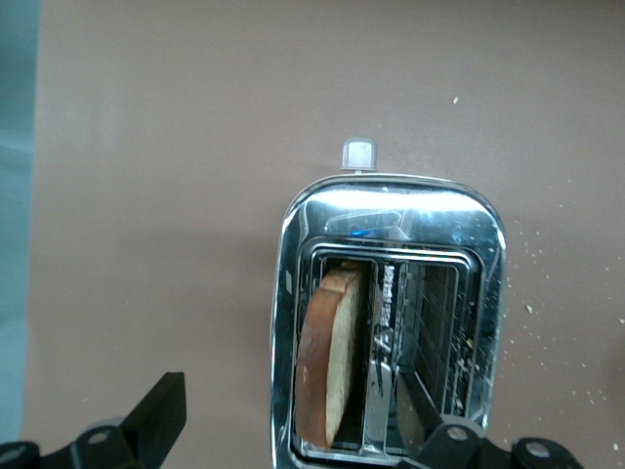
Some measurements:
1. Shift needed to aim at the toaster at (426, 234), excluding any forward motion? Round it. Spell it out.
Right: eight centimetres and up: six centimetres
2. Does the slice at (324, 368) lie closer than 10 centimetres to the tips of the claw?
Yes
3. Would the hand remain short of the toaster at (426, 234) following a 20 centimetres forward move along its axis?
No
